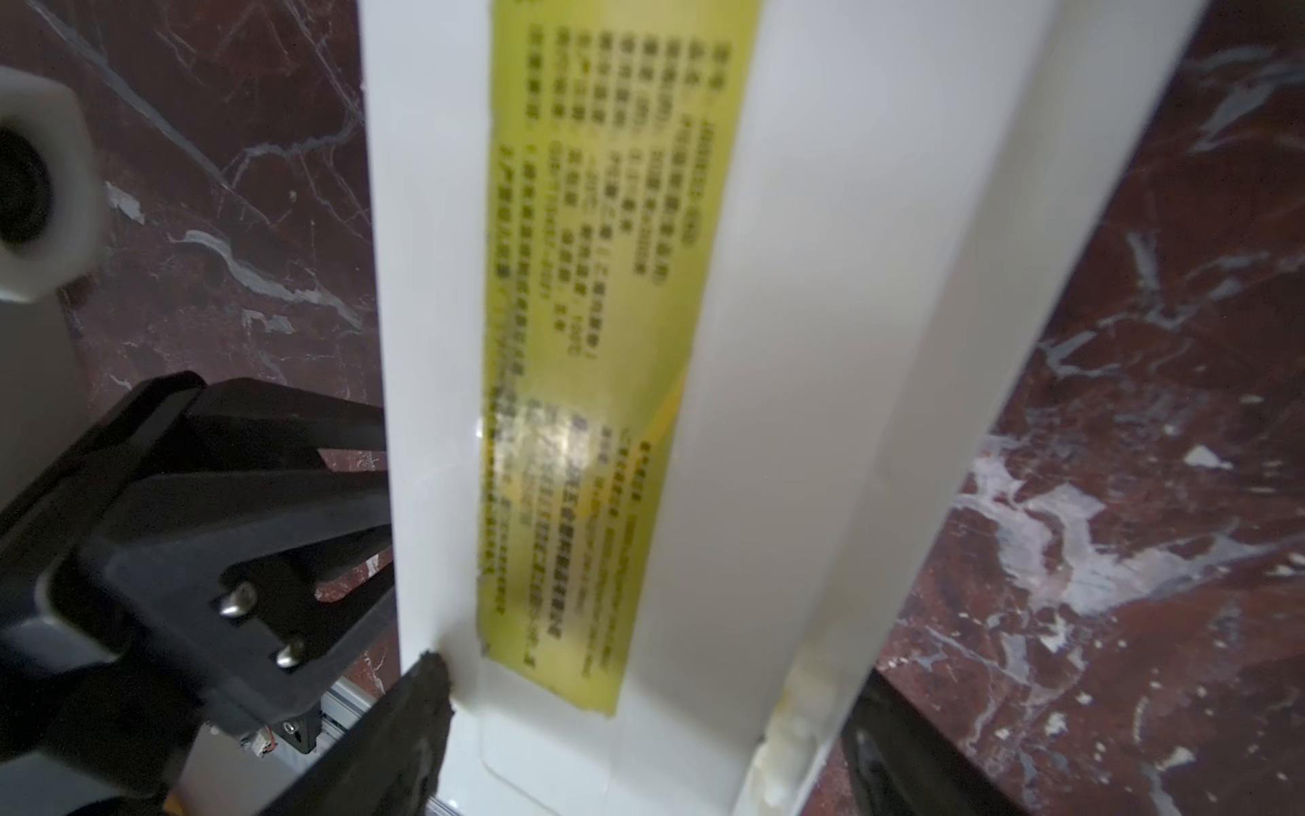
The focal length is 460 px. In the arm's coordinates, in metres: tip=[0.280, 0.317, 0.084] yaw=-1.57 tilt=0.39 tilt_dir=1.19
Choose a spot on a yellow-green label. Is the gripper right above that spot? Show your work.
Yellow-green label: pixel (618, 77)
Spot straight below the gripper: (640, 671)
Offset right in the picture ~ 0.002 m
Offset up in the picture ~ 0.094 m
Picture right, in the arm's axes = (cos(yaw), sin(yaw)) = (cos(-1.57), sin(-1.57)) = (0.001, -1.000)
Picture up, in the arm's axes = (-sin(yaw), cos(yaw)) = (1.000, 0.001)
Move = offset right * picture right + offset up * picture up = 0.002 * (0.001, -1.000) + 0.094 * (1.000, 0.001) = (0.094, -0.002) m
Goal = tip + move = (0.280, 0.317) + (0.094, -0.002) = (0.374, 0.315) m
Distance to move = sqrt(0.094**2 + (-0.002)**2) = 0.094 m
Lined up (within 0.02 m)? 0.094 >= 0.02, so no
